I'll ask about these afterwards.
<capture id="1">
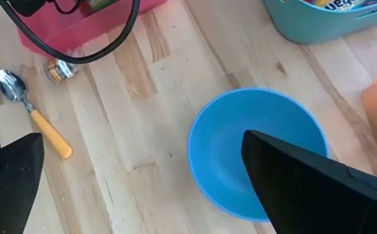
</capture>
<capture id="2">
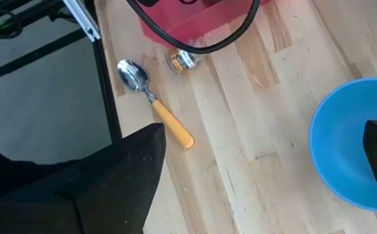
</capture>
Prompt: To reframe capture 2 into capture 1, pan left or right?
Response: Right

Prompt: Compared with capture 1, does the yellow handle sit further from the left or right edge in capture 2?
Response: Left

